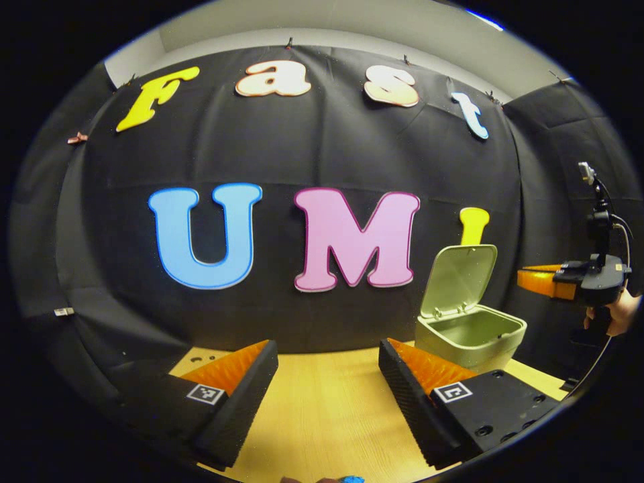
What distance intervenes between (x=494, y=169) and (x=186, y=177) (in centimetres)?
106.8

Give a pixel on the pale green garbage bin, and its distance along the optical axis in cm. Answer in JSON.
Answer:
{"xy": [471, 334], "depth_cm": 43.2}

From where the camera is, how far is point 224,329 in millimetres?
577

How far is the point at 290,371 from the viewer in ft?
1.825

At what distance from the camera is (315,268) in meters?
0.571

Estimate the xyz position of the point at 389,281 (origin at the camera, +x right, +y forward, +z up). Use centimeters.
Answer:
(20.0, 60.4, -13.3)

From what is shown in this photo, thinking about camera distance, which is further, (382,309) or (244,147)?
(382,309)

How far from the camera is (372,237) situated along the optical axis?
580 millimetres

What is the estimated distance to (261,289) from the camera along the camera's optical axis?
0.562 m

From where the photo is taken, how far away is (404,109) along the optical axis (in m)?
0.539

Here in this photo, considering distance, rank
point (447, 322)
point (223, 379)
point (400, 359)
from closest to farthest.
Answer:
point (223, 379), point (400, 359), point (447, 322)

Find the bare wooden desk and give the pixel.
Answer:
(322, 415)

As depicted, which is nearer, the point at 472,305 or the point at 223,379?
the point at 223,379

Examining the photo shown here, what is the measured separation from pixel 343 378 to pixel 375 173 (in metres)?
0.683

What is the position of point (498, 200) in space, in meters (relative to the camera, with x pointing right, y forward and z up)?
(0.702, 0.630, 0.195)

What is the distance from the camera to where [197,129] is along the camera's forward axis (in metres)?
0.454

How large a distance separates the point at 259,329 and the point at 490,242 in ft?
2.963

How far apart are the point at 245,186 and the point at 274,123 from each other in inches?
8.41

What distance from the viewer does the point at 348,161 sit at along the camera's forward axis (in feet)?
1.780
